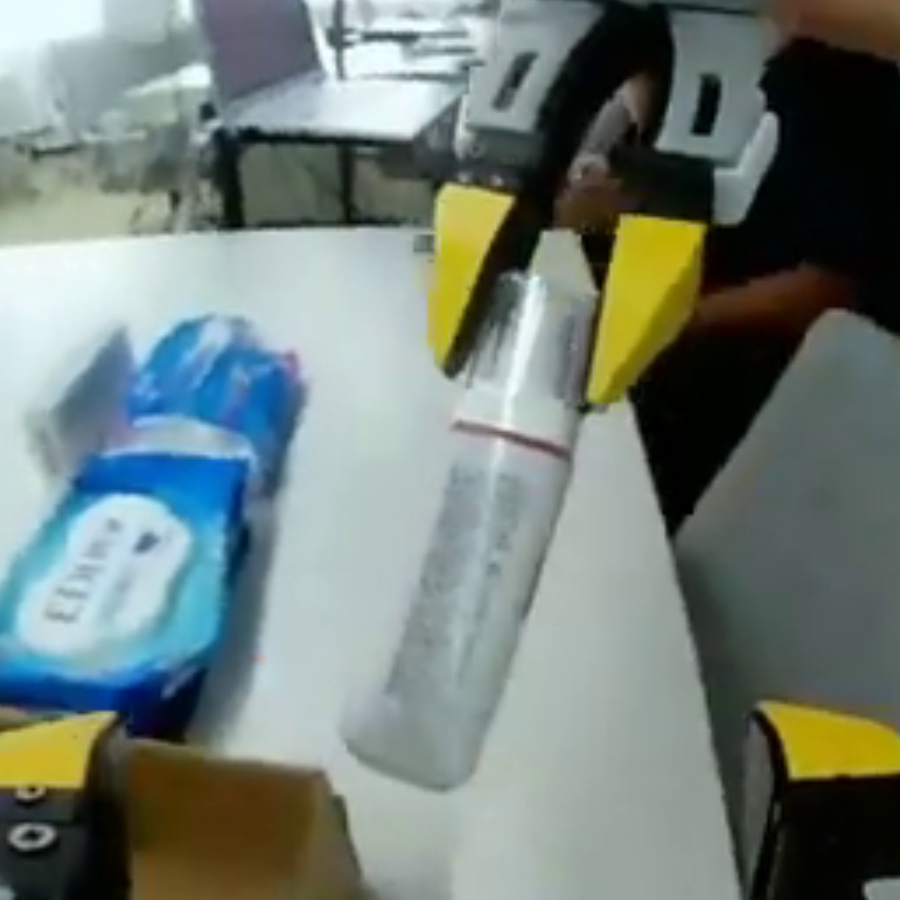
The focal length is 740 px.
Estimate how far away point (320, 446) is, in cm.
47.2
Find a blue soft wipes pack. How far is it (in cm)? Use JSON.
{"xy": [106, 621], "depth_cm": 29.5}
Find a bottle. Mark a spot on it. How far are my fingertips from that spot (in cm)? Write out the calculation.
Where the fingertips would meet: at (426, 682), depth ≈ 12.4 cm
Bottle: at (418, 726), depth ≈ 14.9 cm
Ahead = object depth − fingertip depth = 14.9 − 12.4 = 2.5 cm
Right of the fingertips ≈ -0.2 cm
Down from the fingertips ≈ 2.1 cm
Total distance = √(ahead² + right² + down²) = √(2.5² + (-0.2)² + 2.1²) = 3.3 cm
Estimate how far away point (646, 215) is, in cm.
17.0
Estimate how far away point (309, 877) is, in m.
0.159
